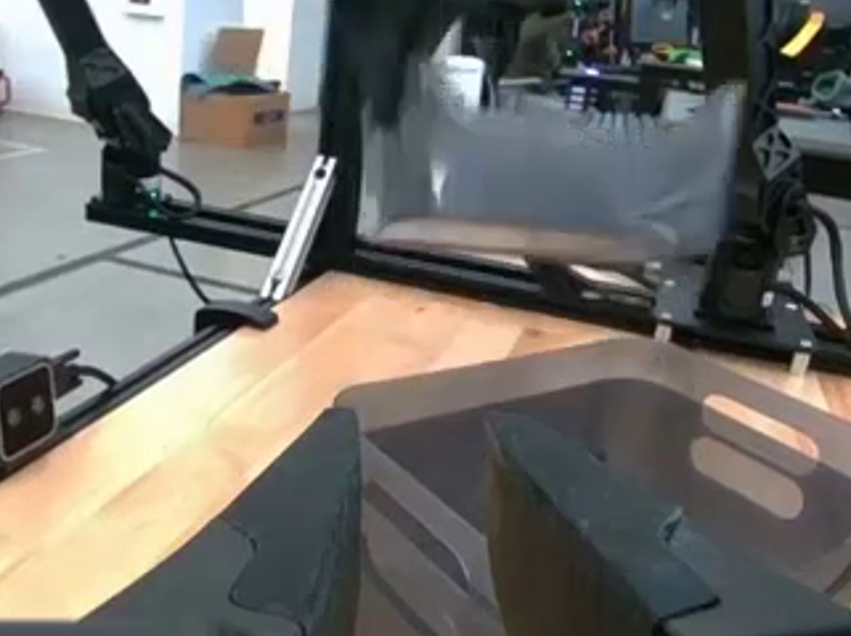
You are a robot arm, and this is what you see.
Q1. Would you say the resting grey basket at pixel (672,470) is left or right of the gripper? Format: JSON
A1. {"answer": "right"}

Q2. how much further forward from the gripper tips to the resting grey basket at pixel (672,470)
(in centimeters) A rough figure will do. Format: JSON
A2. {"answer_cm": 26}

